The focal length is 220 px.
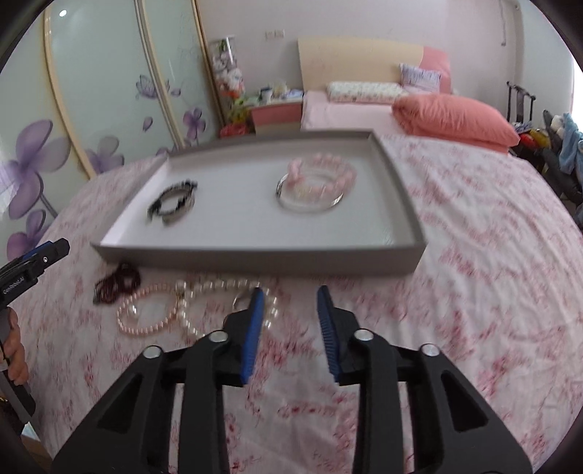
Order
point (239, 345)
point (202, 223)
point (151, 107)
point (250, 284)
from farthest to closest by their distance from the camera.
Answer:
1. point (151, 107)
2. point (202, 223)
3. point (250, 284)
4. point (239, 345)

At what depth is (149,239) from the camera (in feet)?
0.713

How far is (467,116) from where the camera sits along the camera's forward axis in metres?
0.731

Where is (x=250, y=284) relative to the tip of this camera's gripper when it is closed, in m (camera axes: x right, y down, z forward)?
(-0.032, 0.000, 0.036)

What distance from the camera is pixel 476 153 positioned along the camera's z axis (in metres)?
0.279

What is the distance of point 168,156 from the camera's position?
0.317 metres

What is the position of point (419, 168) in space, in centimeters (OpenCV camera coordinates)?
(16.7, -8.9, 25.0)

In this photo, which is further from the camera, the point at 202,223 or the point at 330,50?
the point at 330,50

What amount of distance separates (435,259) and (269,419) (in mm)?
169

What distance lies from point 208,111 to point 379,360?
2254 mm

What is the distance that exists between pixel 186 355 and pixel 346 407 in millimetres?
93

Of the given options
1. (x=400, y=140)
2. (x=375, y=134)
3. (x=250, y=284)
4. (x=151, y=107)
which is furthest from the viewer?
(x=151, y=107)

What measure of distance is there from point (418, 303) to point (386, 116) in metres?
1.450

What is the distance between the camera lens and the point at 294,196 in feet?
0.748

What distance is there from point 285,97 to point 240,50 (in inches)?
27.71

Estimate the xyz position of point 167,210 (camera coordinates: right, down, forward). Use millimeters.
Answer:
(-154, -32, 249)

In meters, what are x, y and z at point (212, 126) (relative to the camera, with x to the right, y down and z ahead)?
(-0.755, -1.066, 1.896)

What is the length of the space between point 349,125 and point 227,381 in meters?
1.311

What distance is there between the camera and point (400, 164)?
0.259 meters

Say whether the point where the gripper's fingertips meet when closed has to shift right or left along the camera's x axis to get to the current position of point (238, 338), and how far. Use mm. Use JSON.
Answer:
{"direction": "left", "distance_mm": 21}

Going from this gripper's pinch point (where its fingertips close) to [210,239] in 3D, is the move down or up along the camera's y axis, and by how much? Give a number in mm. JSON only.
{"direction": "up", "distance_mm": 34}

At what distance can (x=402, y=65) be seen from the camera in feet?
4.523

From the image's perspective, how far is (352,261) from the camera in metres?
0.143

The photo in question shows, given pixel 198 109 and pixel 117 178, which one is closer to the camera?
pixel 117 178

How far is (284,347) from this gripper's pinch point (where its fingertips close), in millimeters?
34

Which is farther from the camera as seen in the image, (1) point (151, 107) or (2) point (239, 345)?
(1) point (151, 107)

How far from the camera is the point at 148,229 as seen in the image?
0.753ft
